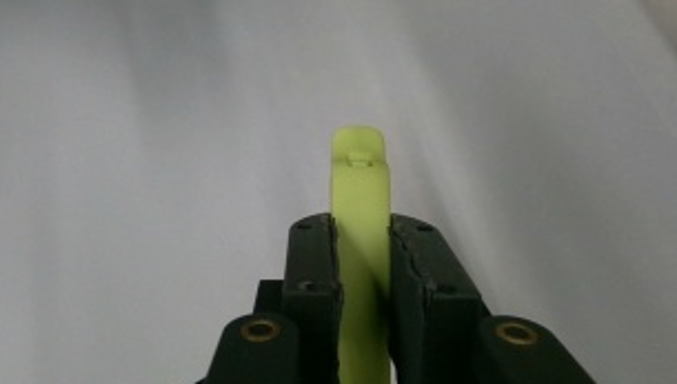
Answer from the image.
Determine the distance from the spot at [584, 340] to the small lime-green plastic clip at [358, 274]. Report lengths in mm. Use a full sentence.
Between the spot at [584, 340] and the small lime-green plastic clip at [358, 274], the distance is 93 millimetres.
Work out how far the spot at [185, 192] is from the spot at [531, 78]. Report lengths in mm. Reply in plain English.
Straight-line distance, the spot at [185, 192] to the spot at [531, 78]: 136 millimetres.
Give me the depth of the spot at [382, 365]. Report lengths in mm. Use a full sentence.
From the viewpoint of this photo, the spot at [382, 365] is 88 millimetres away.
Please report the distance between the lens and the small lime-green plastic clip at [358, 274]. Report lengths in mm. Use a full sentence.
The camera's distance to the small lime-green plastic clip at [358, 274] comes out to 93 millimetres.
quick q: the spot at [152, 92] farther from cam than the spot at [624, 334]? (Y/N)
Y
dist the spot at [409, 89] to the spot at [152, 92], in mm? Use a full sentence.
The spot at [152, 92] lies at a distance from the spot at [409, 89] of about 104 millimetres.
